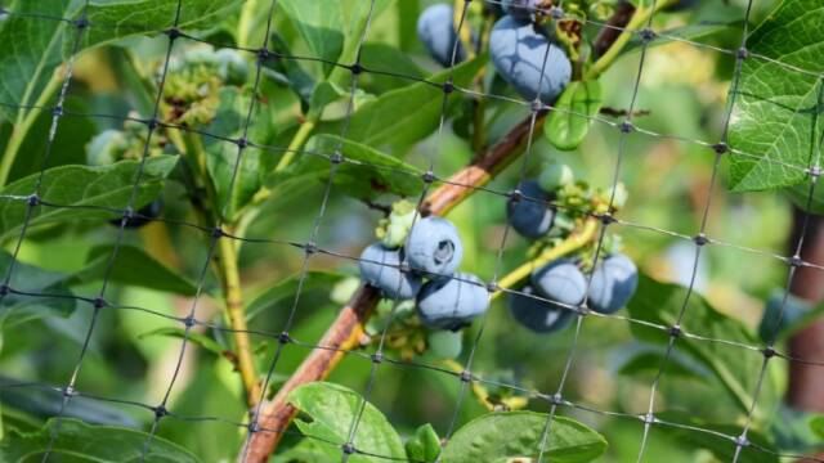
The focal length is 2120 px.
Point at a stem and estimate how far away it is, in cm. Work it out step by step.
Location: (223, 265)
Edge pixels: (189, 134), (256, 401)
Size in the image = √((256 − 189)² + (401 − 134)²) = 275 px
Real size ≈ 5.1 cm
Depth = focal length × real size / size in the image = 2120 × 5.1 / 275 = 39.3 cm
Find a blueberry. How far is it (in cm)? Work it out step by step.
Location: (528, 59)
Edge pixels: (495, 25), (560, 93)
Size in the image = √((560 − 495)² + (93 − 25)²) = 94 px
Real size ≈ 1.7 cm
Depth = focal length × real size / size in the image = 2120 × 1.7 / 94 = 38.3 cm
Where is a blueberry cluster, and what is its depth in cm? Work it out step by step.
Location: (563, 273)
Edge pixels: (532, 180), (578, 305)
Size in the image = √((578 − 532)² + (305 − 180)²) = 133 px
Real size ≈ 2.4 cm
Depth = focal length × real size / size in the image = 2120 × 2.4 / 133 = 38.3 cm
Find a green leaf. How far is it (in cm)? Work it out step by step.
Location: (399, 113)
Edge pixels: (322, 131), (484, 63)
Size in the image = √((484 − 322)² + (131 − 63)²) = 176 px
Real size ≈ 3.2 cm
Depth = focal length × real size / size in the image = 2120 × 3.2 / 176 = 38.5 cm
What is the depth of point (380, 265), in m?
0.363
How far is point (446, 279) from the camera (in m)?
0.366
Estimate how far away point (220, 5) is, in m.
0.366
